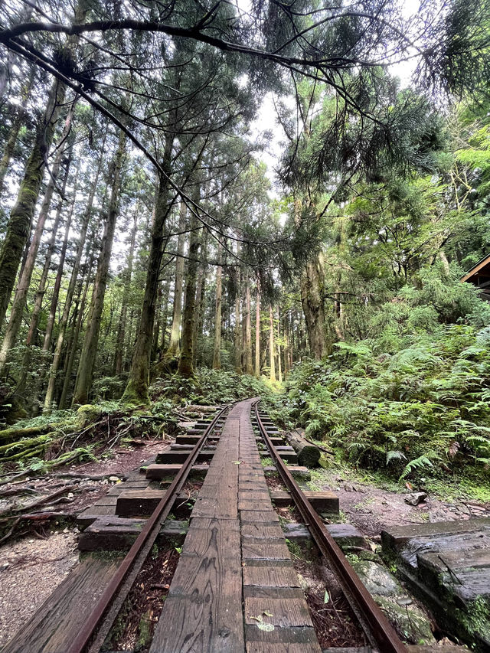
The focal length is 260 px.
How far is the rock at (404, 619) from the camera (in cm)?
160.0
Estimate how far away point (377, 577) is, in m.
1.93
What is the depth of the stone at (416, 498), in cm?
343.0
